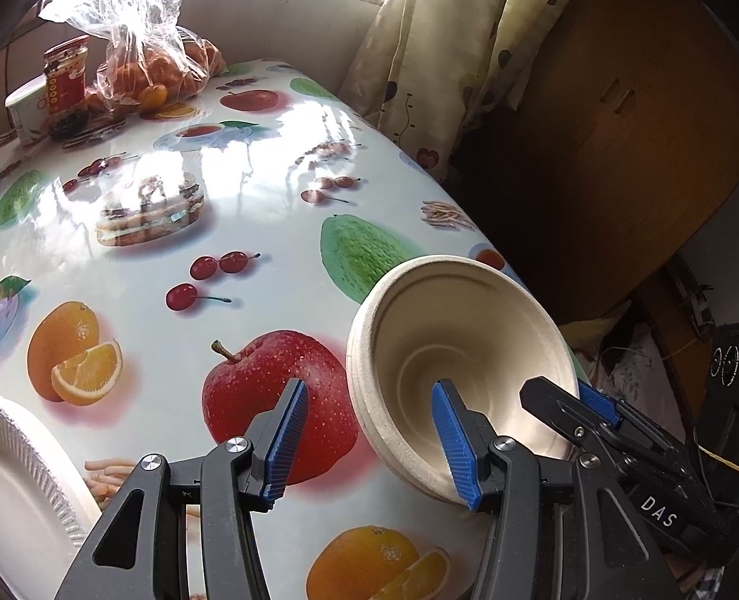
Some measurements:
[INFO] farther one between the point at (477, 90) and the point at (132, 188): The point at (477, 90).
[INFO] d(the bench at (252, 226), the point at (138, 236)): 8.8 centimeters.
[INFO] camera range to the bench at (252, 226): 20.5 centimeters.
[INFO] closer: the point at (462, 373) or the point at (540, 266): The point at (462, 373).
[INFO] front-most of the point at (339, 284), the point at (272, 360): The point at (272, 360).
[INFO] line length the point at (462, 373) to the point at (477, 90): 56.4 centimeters.
